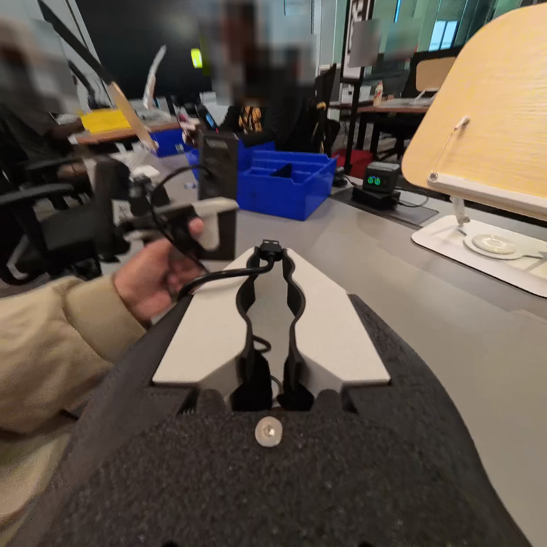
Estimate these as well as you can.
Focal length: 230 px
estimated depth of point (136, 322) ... 27 cm
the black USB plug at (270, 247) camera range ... 14 cm
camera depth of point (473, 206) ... 201 cm
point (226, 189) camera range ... 30 cm
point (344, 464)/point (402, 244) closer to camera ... point (344, 464)
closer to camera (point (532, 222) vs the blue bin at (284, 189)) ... the blue bin at (284, 189)
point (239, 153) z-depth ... 82 cm
